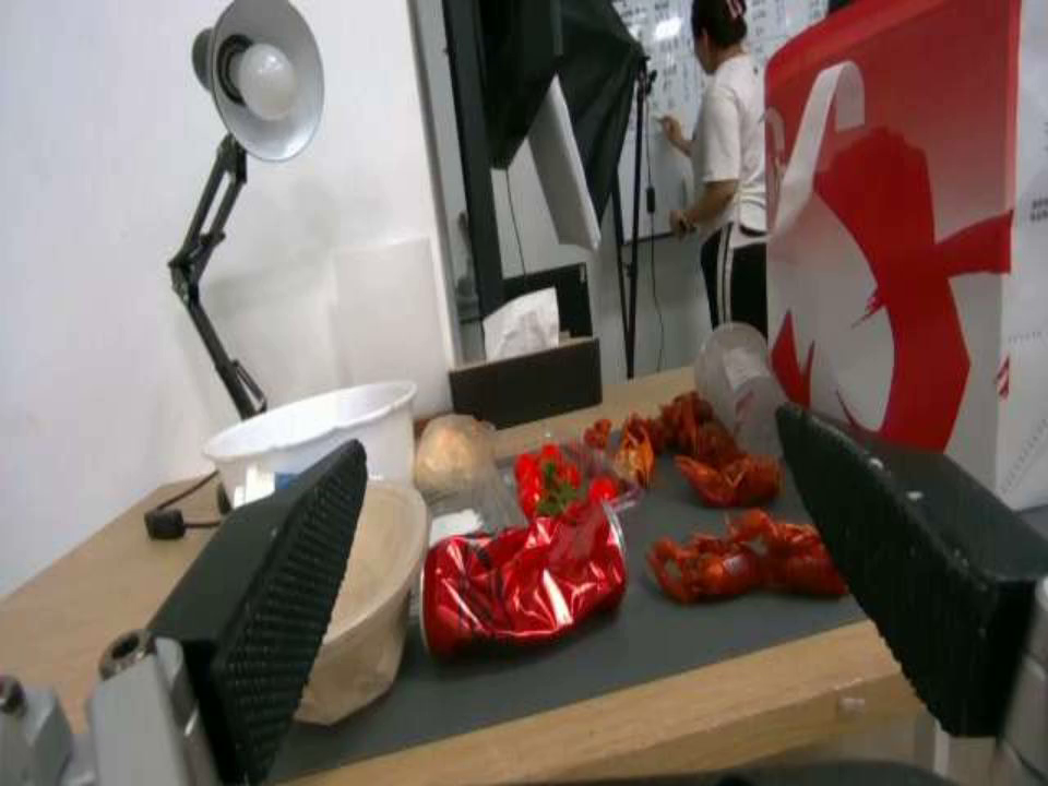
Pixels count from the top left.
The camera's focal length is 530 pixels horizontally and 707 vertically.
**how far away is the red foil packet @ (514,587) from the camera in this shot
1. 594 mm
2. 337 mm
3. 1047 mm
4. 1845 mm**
2. 337 mm

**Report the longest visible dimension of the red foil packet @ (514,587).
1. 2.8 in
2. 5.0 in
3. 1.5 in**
2. 5.0 in

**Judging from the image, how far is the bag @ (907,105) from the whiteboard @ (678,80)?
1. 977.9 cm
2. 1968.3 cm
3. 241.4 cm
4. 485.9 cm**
3. 241.4 cm

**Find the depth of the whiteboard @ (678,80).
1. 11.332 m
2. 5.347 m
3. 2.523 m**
3. 2.523 m

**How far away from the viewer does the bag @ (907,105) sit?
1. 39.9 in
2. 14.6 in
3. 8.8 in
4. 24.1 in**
2. 14.6 in

